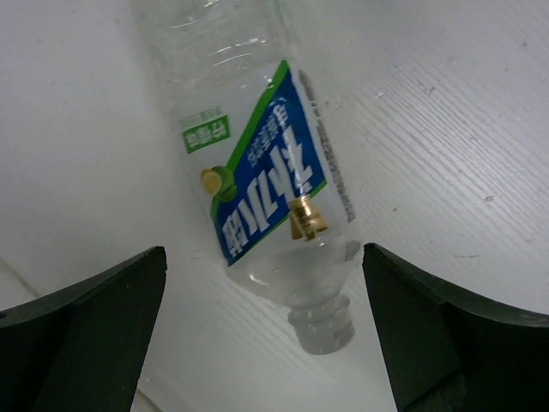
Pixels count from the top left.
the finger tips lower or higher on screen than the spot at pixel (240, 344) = higher
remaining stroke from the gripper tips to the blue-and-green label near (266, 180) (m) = 0.011
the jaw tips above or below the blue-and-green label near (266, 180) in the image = below
